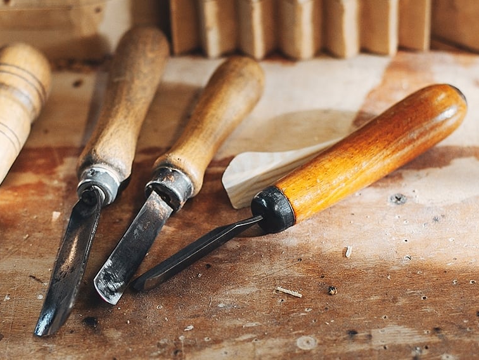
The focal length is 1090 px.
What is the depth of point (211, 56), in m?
0.725
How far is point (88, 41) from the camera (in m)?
0.724
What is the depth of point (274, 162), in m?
0.622
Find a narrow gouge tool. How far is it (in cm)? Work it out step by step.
Location: (335, 171)
Opposite edges: (134, 287), (462, 98)
Size in the image = √((462 − 134)² + (287 − 98)²) = 379 px
Real size ≈ 20.5 cm
Depth = focal length × real size / size in the image = 1090 × 20.5 / 379 = 59.0 cm
